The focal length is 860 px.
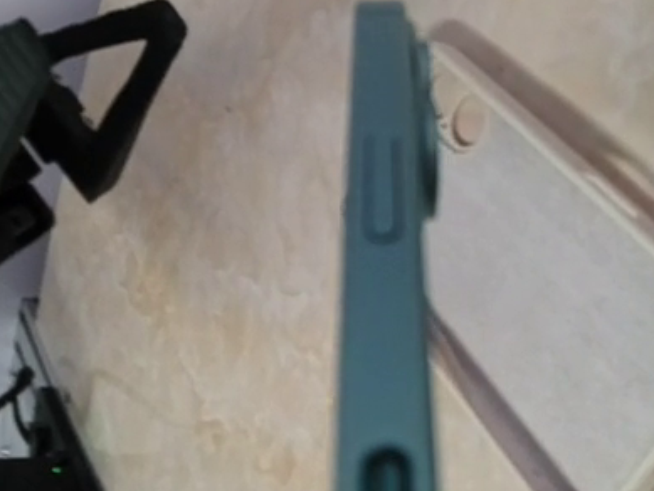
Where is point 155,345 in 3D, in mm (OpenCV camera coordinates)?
(-93, 54, 461)

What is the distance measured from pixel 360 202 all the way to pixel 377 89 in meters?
0.021

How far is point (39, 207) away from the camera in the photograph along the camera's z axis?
12.36 inches

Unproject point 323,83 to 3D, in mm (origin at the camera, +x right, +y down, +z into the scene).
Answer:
(-1, -64, 338)

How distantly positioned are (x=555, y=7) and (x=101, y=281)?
38.6 centimetres

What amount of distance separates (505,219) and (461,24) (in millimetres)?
68

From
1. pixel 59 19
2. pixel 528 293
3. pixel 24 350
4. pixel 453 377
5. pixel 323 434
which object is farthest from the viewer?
pixel 24 350

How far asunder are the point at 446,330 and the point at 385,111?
0.175 metres

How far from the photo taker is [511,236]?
0.244 meters

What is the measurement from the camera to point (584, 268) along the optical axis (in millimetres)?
220

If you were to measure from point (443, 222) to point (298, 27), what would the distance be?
5.22 inches

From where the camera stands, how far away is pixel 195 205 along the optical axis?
16.91 inches

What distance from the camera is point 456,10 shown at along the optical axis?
27.3 cm

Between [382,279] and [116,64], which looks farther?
[116,64]

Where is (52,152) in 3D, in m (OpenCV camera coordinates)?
(-0.102, -0.034, 0.311)

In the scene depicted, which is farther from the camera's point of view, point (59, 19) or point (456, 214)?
point (59, 19)

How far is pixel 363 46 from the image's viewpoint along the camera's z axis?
0.110 meters

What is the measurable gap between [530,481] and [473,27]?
14.0 centimetres

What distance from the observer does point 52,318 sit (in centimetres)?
64.0

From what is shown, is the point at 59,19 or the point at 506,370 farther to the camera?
the point at 59,19

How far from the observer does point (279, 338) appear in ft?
1.149

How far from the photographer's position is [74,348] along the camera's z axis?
0.587 m

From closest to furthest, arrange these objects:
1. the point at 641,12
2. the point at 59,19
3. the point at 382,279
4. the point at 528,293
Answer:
1. the point at 382,279
2. the point at 641,12
3. the point at 528,293
4. the point at 59,19
